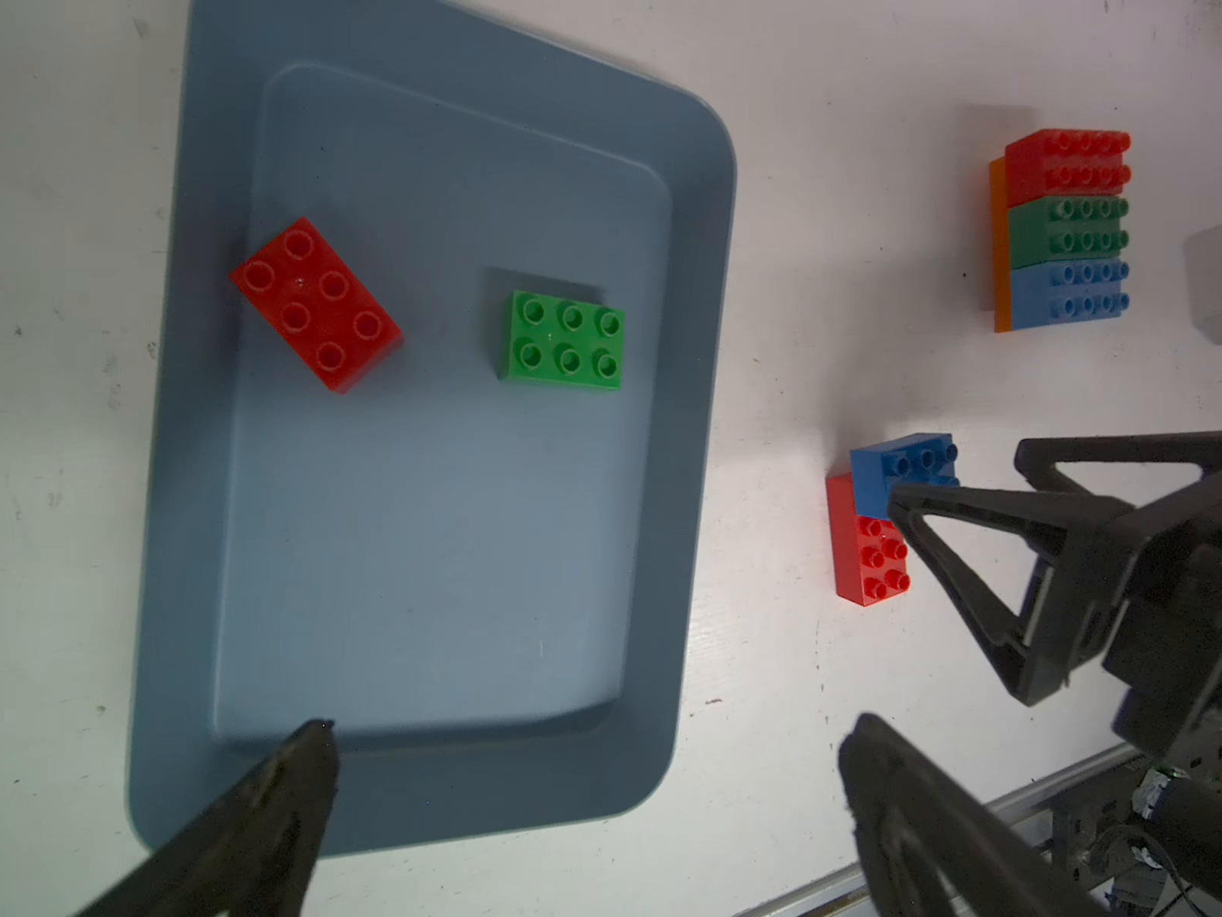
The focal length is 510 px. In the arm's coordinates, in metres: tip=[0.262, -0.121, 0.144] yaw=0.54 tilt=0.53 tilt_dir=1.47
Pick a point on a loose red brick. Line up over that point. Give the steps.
Loose red brick: at (315, 302)
Where the gripper would land: (493, 558)
Gap right in the image ≈ -0.063 m
Gap up in the image ≈ 0.095 m
Image right, in the arm's axes = (cos(yaw), sin(yaw)) = (cos(0.54), sin(0.54)) = (0.858, 0.514)
Image up, in the arm's axes = (-sin(yaw), cos(yaw)) = (-0.514, 0.858)
Move = gap right * image right + gap up * image up = -0.063 * (0.858, 0.514) + 0.095 * (-0.514, 0.858) = (-0.103, 0.049) m
Goal = tip + move = (0.262, -0.121) + (-0.103, 0.049) = (0.159, -0.072) m
Length of the move = sqrt((-0.103)^2 + 0.049^2) = 0.114 m
Lined up already (within 0.02 m)? 0.114 >= 0.02, so no
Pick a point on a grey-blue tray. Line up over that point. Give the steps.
Grey-blue tray: at (425, 556)
Where the gripper would land: (493, 558)
Gap right in the image ≈ -0.028 m
Gap up in the image ≈ 0.004 m
Image right, in the arm's axes = (cos(yaw), sin(yaw)) = (cos(0.54), sin(0.54)) = (0.858, 0.514)
Image up, in the arm's axes = (-sin(yaw), cos(yaw)) = (-0.514, 0.858)
Move = gap right * image right + gap up * image up = -0.028 * (0.858, 0.514) + 0.004 * (-0.514, 0.858) = (-0.026, -0.011) m
Goal = tip + move = (0.262, -0.121) + (-0.026, -0.011) = (0.236, -0.132) m
Length of the move = sqrt((-0.026)^2 + (-0.011)^2) = 0.028 m
Lined up already (within 0.02 m)? 0.028 >= 0.02, so no
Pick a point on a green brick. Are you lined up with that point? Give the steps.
Green brick: at (565, 341)
Where the gripper would land: (493, 558)
Gap right in the image ≈ 0.027 m
Gap up in the image ≈ 0.086 m
Image right, in the arm's axes = (cos(yaw), sin(yaw)) = (cos(0.54), sin(0.54)) = (0.858, 0.514)
Image up, in the arm's axes = (-sin(yaw), cos(yaw)) = (-0.514, 0.858)
Move = gap right * image right + gap up * image up = 0.027 * (0.858, 0.514) + 0.086 * (-0.514, 0.858) = (-0.021, 0.088) m
Goal = tip + move = (0.262, -0.121) + (-0.021, 0.088) = (0.241, -0.033) m
Length of the move = sqrt((-0.021)^2 + 0.088^2) = 0.090 m
Lined up (within 0.02 m)? 0.090 >= 0.02, so no
